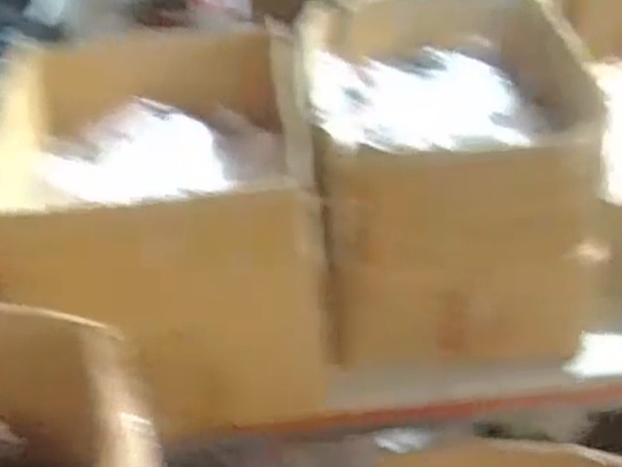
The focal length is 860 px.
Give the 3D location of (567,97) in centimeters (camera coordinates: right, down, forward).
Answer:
(24.7, -13.1, 80.5)

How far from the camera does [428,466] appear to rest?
92.2 cm

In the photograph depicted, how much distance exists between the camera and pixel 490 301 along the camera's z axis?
76.3 centimetres

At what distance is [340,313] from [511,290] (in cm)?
15.6

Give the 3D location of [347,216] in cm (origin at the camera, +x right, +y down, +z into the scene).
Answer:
(3.2, -1.3, 71.0)

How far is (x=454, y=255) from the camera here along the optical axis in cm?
74.2

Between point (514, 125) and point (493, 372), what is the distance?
9.69 inches

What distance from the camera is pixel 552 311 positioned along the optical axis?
0.774 meters

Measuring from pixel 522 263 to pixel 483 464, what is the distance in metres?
0.268

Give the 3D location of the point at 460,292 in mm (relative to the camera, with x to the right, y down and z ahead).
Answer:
(135, 53, 758)

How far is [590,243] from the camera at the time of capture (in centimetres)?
75.2

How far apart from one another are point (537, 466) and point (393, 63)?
0.465 meters

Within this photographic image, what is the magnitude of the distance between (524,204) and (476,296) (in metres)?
0.095

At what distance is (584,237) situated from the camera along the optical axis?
0.745m

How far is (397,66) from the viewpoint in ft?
3.140

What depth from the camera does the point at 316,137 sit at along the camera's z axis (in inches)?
27.60

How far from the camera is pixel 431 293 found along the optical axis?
0.755m
